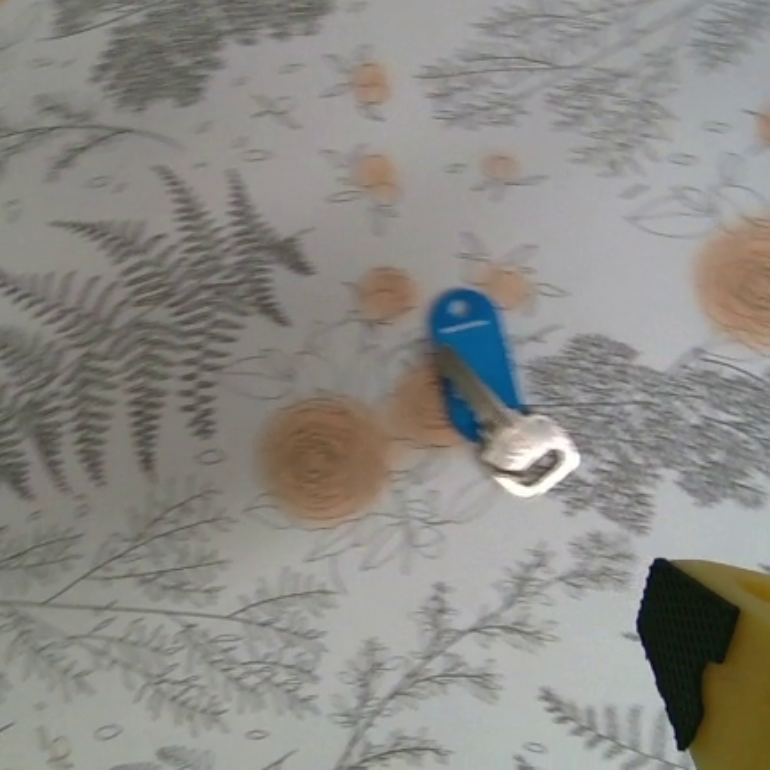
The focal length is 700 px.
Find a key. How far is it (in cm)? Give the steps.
Position in the image: (530, 457)
Endpoints: (437, 363), (557, 483)
Size in pixels = sqrt((557 - 437)^2 + (483 - 363)^2) = 170 px
Actual size ≈ 5.1 cm
Distance = focal length * actual size / size in pixels = 700 * 5.1 / 170 = 21.0 cm
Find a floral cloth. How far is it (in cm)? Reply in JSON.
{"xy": [98, 204], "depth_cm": 25.4}
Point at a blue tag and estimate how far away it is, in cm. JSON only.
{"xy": [464, 316], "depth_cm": 22.0}
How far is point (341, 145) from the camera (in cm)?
24.3
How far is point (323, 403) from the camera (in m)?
0.225
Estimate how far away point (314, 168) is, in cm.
24.3
